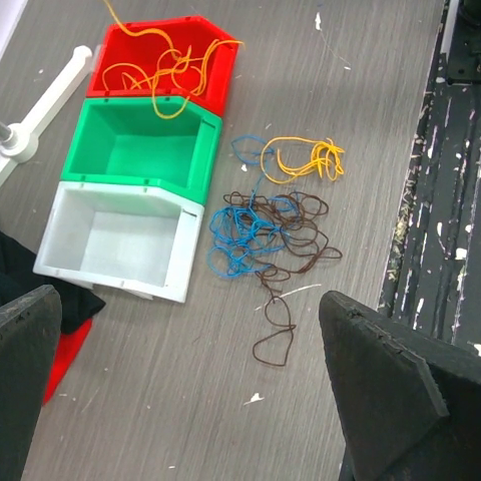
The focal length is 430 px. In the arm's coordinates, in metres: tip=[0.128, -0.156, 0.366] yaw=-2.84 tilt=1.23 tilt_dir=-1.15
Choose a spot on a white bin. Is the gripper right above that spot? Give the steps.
White bin: at (119, 239)
Spot straight below the gripper: (298, 361)
Offset right in the picture ~ -0.222 m
Offset up in the picture ~ 0.164 m
Picture right, in the arm's axes = (cos(yaw), sin(yaw)) = (cos(-2.84), sin(-2.84)) = (-0.955, -0.297)
Picture up, in the arm's axes = (-sin(yaw), cos(yaw)) = (0.297, -0.955)
Move = offset right * picture right + offset up * picture up = -0.222 * (-0.955, -0.297) + 0.164 * (0.297, -0.955) = (0.261, -0.091) m
New position = tip + move = (0.128, -0.156) + (0.261, -0.091) = (0.389, -0.247) m
Distance to move = sqrt(0.261**2 + (-0.091)**2) = 0.276 m
Lined up (within 0.02 m)? 0.276 >= 0.02, so no
